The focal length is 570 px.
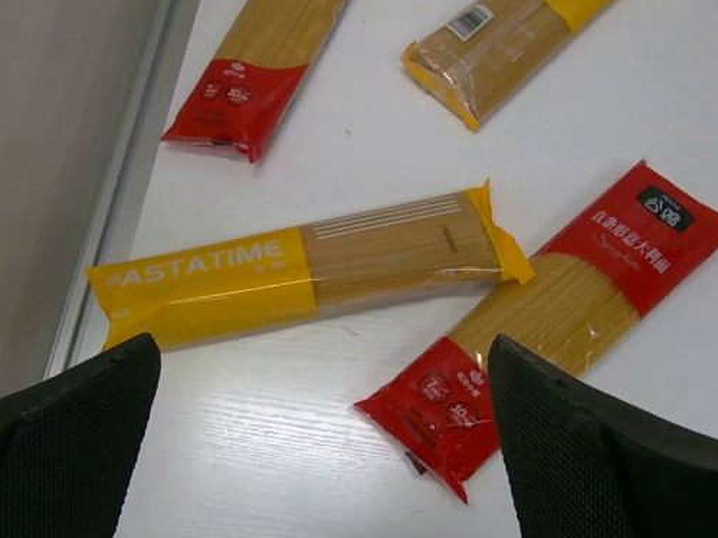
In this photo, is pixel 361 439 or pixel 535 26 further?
pixel 535 26

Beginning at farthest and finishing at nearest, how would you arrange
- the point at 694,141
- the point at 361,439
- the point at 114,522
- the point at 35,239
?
the point at 694,141 > the point at 35,239 > the point at 361,439 > the point at 114,522

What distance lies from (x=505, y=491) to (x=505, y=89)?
309 mm

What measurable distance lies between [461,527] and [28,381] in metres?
0.330

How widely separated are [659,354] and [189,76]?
0.434 meters

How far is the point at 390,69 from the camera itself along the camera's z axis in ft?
1.606

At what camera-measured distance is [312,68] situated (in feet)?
1.604

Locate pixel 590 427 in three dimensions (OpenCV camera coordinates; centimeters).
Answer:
(3.5, 2.4, 8.6)

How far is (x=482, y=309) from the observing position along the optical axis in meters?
0.392

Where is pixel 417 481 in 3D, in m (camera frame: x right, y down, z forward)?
(0.038, 0.139, 0.368)

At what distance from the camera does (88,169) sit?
47.9 cm

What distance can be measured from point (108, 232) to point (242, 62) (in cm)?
17.5

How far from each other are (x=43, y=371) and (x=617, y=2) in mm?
582

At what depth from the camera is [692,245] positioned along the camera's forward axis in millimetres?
399

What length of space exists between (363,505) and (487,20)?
1.274ft

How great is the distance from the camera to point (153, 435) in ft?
1.237

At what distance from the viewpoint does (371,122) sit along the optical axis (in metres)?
0.469

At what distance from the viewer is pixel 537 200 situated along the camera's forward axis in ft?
1.459

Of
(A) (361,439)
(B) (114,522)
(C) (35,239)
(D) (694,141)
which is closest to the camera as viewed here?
(B) (114,522)

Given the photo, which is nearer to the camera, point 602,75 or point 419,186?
point 419,186

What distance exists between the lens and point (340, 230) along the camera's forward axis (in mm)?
407

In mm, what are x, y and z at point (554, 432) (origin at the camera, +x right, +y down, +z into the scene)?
(34, 29, 100)
